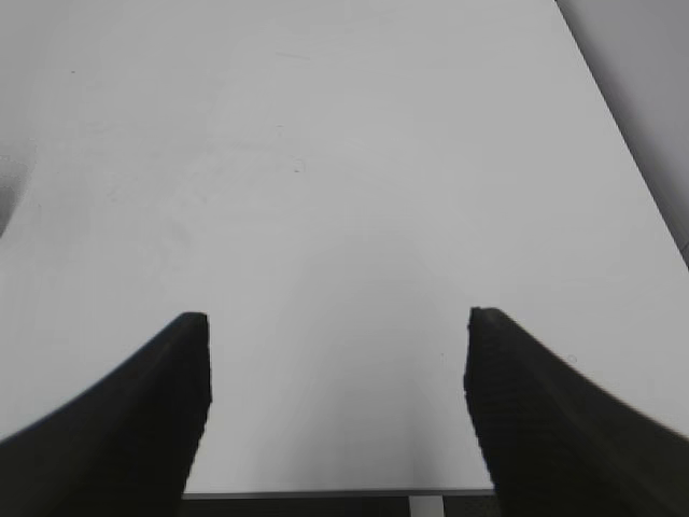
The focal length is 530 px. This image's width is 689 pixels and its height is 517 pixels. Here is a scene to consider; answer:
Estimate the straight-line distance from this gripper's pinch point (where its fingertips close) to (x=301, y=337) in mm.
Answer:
259

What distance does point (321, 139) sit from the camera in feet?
1.628

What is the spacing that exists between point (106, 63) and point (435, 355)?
43.9 cm

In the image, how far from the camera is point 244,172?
46.5cm

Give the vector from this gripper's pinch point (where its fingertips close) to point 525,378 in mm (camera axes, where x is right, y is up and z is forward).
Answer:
(31, 2, -32)

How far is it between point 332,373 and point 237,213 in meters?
0.159

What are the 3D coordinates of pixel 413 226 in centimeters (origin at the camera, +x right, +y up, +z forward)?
(5.6, 1.0, 43.9)

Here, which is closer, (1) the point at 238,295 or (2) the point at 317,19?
(1) the point at 238,295

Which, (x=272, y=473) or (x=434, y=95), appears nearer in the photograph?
(x=272, y=473)

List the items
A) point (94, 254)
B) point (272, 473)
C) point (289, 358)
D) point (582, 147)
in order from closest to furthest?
point (272, 473), point (289, 358), point (94, 254), point (582, 147)

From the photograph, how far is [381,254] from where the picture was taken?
0.421m

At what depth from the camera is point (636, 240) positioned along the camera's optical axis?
17.48 inches

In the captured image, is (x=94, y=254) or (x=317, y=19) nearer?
(x=94, y=254)

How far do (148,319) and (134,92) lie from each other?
255 millimetres

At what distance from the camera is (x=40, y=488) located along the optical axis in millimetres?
60

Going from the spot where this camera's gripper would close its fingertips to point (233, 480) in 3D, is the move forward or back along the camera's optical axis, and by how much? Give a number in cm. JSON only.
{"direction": "forward", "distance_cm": 19.5}

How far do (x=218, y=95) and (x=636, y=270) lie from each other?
0.408 m

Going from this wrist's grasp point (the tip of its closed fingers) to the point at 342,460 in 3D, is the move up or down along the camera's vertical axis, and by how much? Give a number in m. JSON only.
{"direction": "down", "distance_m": 0.111}

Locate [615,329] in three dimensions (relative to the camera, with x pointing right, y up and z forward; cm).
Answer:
(19.8, -6.7, 39.3)

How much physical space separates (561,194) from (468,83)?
16.3 centimetres

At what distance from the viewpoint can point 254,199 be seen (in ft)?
1.467

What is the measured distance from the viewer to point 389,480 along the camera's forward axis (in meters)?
0.322

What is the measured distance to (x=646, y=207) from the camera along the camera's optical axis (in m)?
0.467

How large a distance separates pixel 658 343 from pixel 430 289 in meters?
0.168

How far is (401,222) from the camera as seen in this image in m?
0.442

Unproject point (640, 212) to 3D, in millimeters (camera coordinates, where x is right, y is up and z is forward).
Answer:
(255, 23, 463)

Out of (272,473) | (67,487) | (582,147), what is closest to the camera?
(67,487)
